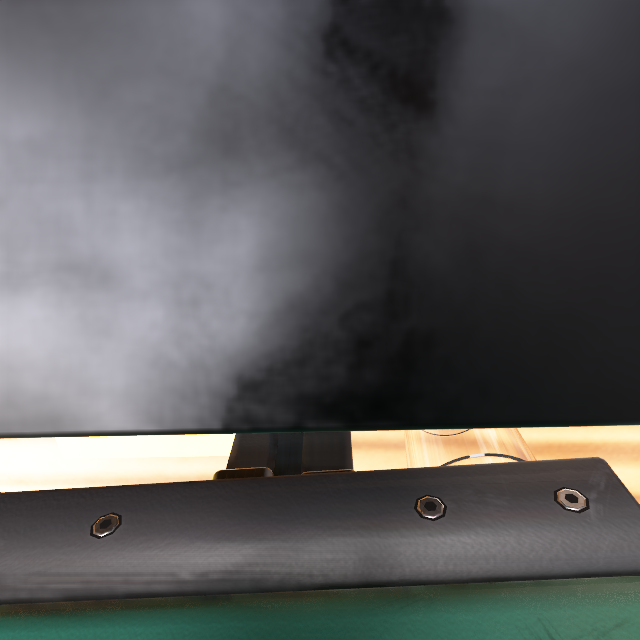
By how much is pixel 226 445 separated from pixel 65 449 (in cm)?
11.3

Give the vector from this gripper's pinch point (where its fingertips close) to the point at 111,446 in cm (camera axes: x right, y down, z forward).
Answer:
(-13.6, 7.6, 14.1)

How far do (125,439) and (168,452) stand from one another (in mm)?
30

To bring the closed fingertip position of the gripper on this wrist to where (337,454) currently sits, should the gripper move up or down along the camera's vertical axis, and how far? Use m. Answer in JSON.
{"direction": "down", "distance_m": 0.019}

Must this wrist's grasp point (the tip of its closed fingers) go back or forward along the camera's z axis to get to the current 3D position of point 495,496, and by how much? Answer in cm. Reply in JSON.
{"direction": "back", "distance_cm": 9.6}

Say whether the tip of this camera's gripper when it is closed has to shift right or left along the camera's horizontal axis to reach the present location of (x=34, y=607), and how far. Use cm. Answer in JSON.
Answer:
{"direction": "left", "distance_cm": 3.3}

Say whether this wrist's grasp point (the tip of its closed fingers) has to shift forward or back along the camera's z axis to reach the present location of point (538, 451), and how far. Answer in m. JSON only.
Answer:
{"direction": "forward", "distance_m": 0.160}

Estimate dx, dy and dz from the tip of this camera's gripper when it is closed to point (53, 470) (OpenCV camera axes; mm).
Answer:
(-207, 110, 194)

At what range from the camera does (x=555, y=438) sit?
1.045ft

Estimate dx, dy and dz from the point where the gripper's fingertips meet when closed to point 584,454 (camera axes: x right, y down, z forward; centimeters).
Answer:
(19.5, 8.7, 15.9)

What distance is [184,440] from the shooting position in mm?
300

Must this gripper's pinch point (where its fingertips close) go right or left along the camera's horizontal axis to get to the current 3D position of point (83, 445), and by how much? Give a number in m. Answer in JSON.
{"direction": "left", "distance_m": 0.156}

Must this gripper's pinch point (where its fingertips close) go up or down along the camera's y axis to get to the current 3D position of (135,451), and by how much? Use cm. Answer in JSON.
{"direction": "down", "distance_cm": 7.9}

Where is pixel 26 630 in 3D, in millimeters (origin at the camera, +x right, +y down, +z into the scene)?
(-37, 39, 56)

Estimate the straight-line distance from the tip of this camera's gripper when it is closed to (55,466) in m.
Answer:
0.299

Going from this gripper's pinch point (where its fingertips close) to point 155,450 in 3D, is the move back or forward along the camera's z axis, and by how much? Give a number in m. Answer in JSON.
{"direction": "forward", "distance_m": 0.141}

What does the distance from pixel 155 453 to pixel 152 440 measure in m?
0.011

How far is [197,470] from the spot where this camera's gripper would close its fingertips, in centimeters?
23.2

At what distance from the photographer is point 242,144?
33 mm

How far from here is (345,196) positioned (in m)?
0.034
